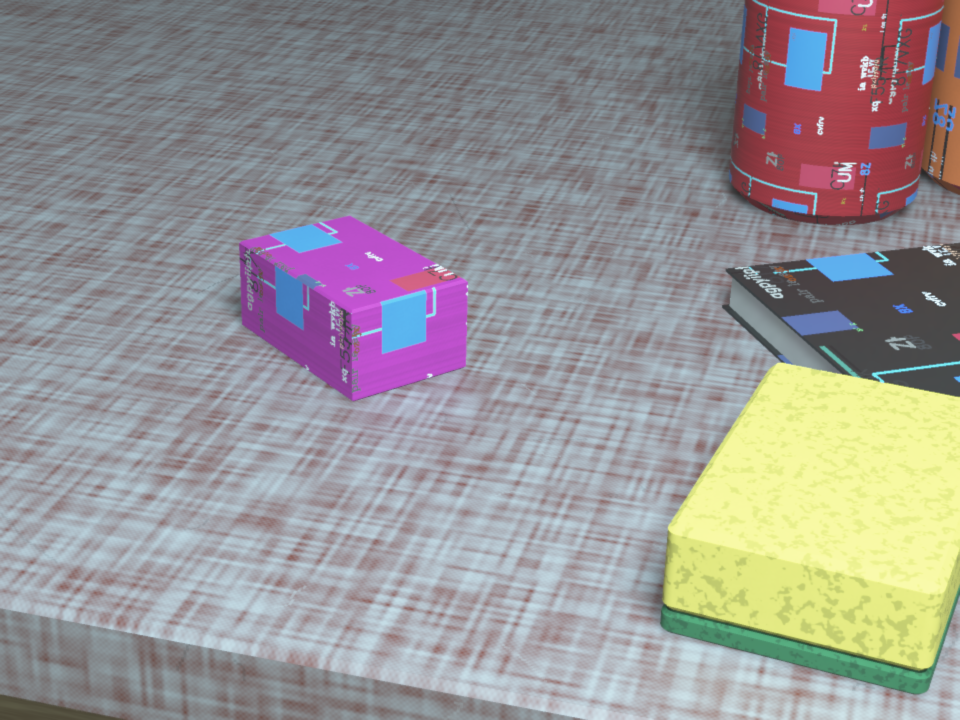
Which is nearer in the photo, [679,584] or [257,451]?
[679,584]

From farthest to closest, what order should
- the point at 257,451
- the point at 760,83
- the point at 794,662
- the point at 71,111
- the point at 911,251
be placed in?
the point at 71,111 → the point at 760,83 → the point at 911,251 → the point at 257,451 → the point at 794,662

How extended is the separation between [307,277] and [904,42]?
0.24 m

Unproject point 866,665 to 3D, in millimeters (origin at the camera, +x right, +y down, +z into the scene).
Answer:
(88, 70, 406)

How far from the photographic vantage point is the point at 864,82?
2.093 ft

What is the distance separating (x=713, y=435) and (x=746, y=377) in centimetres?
4.1

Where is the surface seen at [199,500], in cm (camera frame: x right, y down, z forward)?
(-7.5, 3.8, 47.5)

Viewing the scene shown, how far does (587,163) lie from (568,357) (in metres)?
0.18

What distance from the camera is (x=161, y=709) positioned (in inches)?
16.94

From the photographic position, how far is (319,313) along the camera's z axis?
530mm

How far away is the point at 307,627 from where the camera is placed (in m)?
0.42

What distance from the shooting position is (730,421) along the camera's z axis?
0.52 m

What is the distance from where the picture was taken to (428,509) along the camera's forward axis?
474mm

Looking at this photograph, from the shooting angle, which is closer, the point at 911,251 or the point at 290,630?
the point at 290,630

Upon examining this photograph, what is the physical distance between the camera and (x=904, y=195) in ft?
2.19

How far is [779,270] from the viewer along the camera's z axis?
23.25 inches

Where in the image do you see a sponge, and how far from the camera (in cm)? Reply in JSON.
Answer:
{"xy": [825, 530], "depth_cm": 41.1}

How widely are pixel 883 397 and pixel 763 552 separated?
8.8 centimetres
